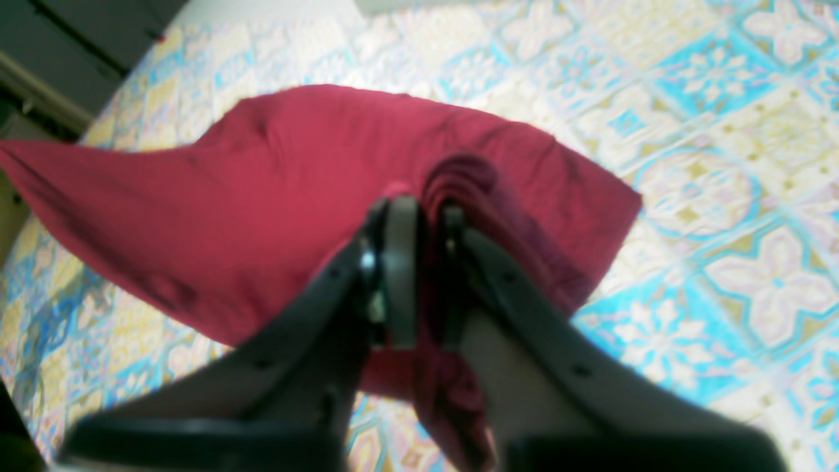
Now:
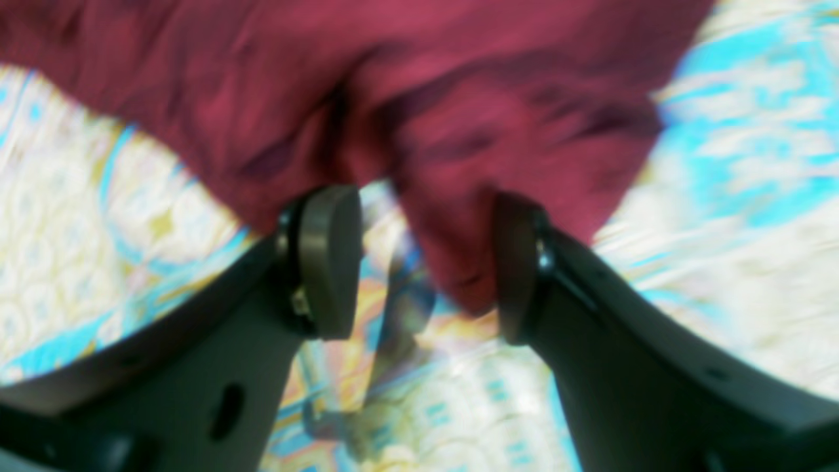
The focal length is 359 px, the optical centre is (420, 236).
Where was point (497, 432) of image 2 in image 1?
out of view
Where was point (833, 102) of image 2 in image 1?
[708, 317]
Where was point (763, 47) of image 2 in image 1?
[652, 285]
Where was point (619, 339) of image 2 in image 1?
on the gripper
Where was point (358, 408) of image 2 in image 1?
out of view
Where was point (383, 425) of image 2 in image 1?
out of view
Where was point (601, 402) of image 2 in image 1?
on the gripper
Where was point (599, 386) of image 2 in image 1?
on the gripper
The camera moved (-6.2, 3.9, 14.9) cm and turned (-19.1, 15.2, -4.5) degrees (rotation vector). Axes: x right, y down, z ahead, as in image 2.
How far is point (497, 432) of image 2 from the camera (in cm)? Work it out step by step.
Match in image 1: out of view, so can't triangulate
Estimated depth ≈ 16.4 cm
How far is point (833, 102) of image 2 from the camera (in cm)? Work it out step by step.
Match in image 1: (708, 317)
Lens distortion: too large to triangulate
Estimated depth ≈ 16.5 cm
